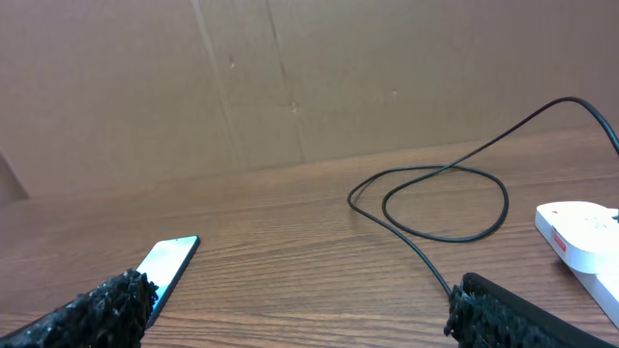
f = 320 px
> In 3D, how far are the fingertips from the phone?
39.4 cm
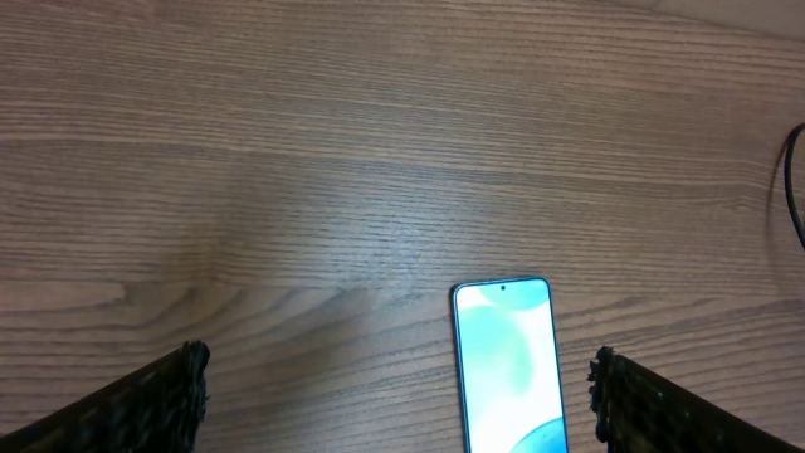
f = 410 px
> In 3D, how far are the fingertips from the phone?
21.2 cm
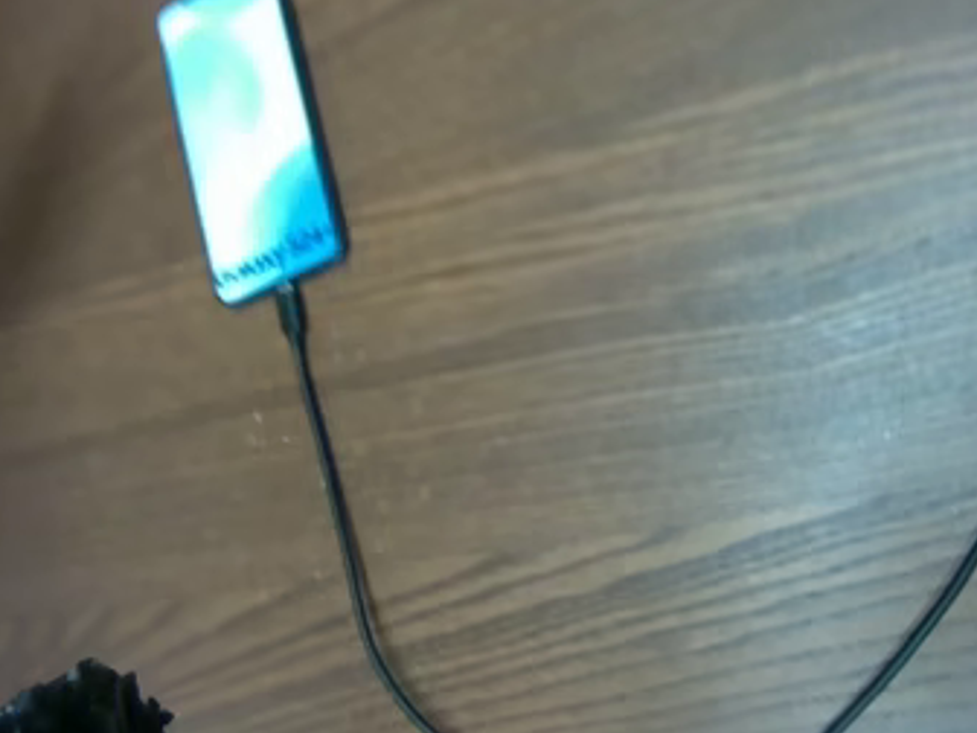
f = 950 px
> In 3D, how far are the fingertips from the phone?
40.6 cm
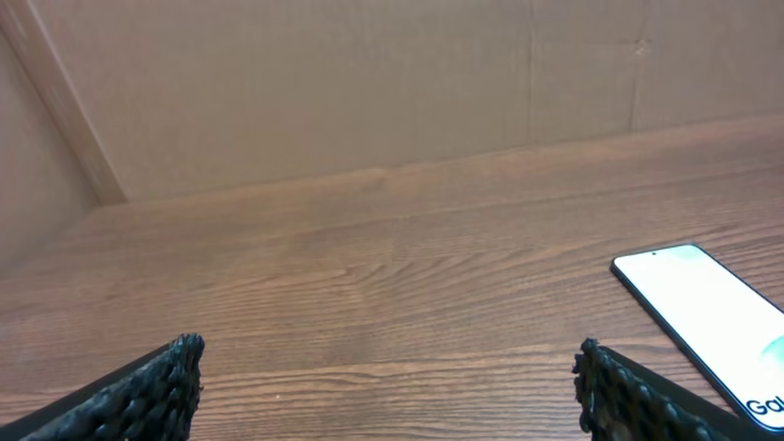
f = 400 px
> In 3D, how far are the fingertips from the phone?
28.6 cm
